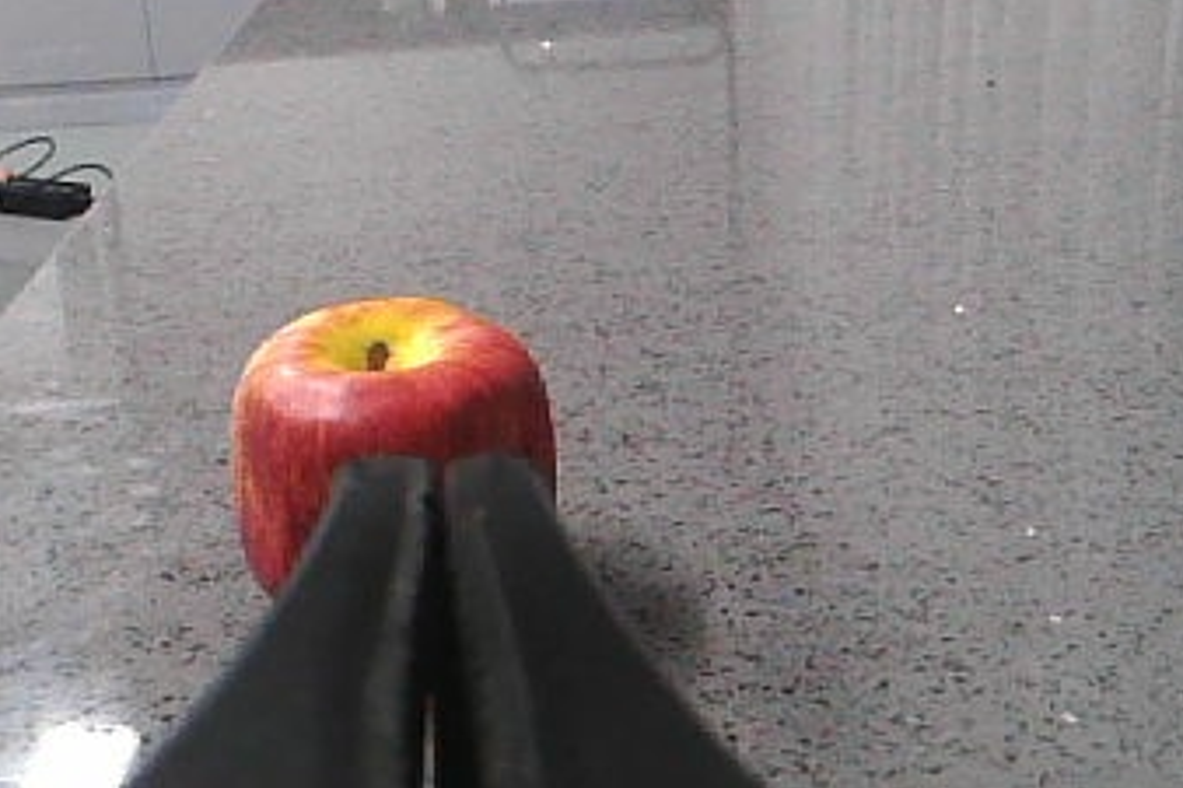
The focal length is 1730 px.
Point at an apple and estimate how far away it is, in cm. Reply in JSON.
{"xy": [369, 379], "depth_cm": 34.3}
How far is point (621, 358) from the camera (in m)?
0.499
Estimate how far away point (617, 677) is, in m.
0.090
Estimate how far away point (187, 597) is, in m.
0.386
